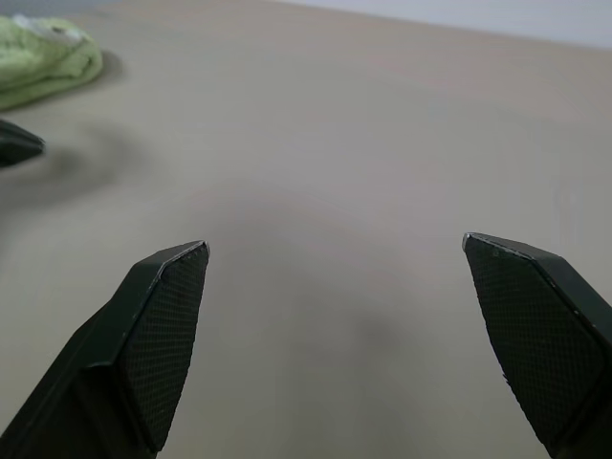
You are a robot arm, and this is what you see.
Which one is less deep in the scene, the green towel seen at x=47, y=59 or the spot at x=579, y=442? spot at x=579, y=442
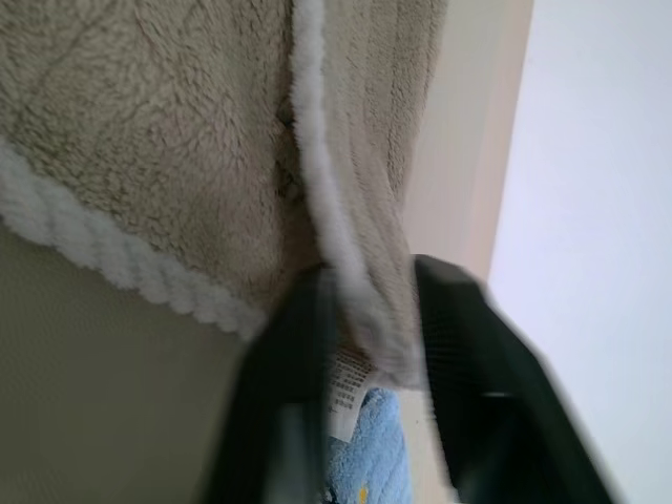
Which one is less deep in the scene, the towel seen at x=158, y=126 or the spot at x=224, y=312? towel seen at x=158, y=126
